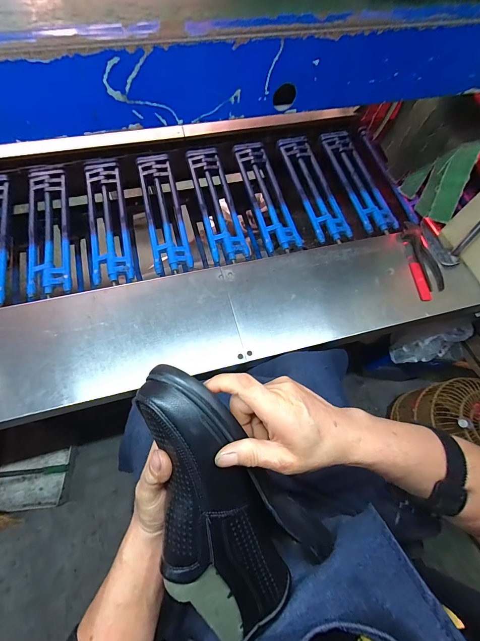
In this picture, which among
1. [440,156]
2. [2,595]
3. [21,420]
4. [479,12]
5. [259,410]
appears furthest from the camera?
[2,595]

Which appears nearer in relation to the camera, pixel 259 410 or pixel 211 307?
pixel 259 410

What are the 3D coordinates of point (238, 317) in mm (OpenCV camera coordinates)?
(-4, -7, 613)

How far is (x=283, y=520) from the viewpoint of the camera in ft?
0.962

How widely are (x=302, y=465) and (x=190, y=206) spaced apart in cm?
98.4

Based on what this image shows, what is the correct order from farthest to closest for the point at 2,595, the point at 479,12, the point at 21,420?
1. the point at 2,595
2. the point at 21,420
3. the point at 479,12

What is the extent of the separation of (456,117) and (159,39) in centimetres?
67.6

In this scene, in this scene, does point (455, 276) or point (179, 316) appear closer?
point (179, 316)

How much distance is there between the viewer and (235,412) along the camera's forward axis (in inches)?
10.73

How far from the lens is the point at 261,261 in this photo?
0.673 metres

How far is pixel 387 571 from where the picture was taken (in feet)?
0.814

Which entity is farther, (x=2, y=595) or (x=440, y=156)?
(x=2, y=595)

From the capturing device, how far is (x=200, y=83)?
301 millimetres

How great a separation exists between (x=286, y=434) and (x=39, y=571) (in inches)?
51.84

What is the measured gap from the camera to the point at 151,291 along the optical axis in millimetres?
623

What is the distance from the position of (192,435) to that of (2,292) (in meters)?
0.660

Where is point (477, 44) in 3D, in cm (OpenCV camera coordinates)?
(28.0, -32.5, 33.9)

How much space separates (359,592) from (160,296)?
54.6 centimetres

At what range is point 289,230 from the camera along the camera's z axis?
0.767 meters

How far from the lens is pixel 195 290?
0.630 metres

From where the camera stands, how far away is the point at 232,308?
24.52 inches

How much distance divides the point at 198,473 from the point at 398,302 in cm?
60.7

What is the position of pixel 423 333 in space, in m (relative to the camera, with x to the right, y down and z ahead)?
(0.566, 0.040, 0.886)
